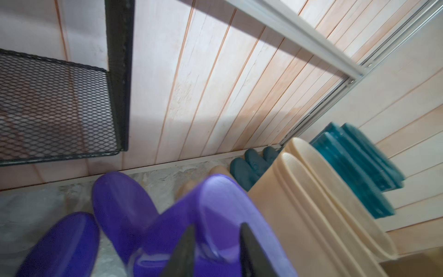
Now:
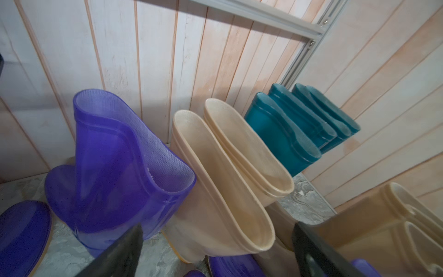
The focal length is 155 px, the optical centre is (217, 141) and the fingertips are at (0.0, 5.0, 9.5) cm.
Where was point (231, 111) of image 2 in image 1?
[316, 154]
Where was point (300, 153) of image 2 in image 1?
[376, 206]
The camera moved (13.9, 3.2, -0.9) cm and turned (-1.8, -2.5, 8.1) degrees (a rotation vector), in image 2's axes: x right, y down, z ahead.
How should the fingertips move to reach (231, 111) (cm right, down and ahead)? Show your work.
Match in image 1: (316, 154)
Lens distortion: small
With the camera's turn undone = (316, 154) rotated by (1.8, 2.5, -8.1) degrees = (326, 134)
Shift in x = 326 - 231 = 95 px
Pixels from centre = 326 - 217 = 109 px
Depth = (focal length · move right - pixels from centre · move ahead) / shift = (155 · 13.9 - 109 · (-0.9)) / 95 = (2154.5 - (-98.1)) / 95 = 2252.6 / 95 = 23.7 cm
Right of the camera ≈ 2.2 cm
Down from the camera ≈ -4.3 cm
From the fingertips = (right, down, depth) - fingertips = (2.2, -4.3, 23.7) - (0.0, 5.0, 9.5) = (2.2, -9.3, 14.2) cm
If I closed now, would that point be between the fingertips? no
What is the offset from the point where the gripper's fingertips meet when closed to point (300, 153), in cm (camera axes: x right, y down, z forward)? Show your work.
Match in image 1: (376, 206)
Lens distortion: small
With the camera's turn undone = (376, 206) rotated by (1.8, 2.5, -8.1) degrees = (396, 179)
Shift in x = 396 - 300 = 96 px
Pixels from centre = 396 - 217 = 179 px
Depth = (focal length · move right - pixels from centre · move ahead) / shift = (155 · 13.9 - 179 · (-0.9)) / 96 = (2154.5 - (-161.1)) / 96 = 2315.6 / 96 = 24.1 cm
Right of the camera = (x - centre x) · depth / focal length = (300 - 217) · 24.1 / 155 = 12.9 cm
Down from the camera = (y - centre y) · depth / focal length = (153 - 141) · 24.1 / 155 = 1.9 cm
From the fingertips = (right, down, depth) - fingertips = (12.9, 1.9, 24.1) - (0.0, 5.0, 9.5) = (12.9, -3.1, 14.6) cm
If I closed now, would that point be between the fingertips? no
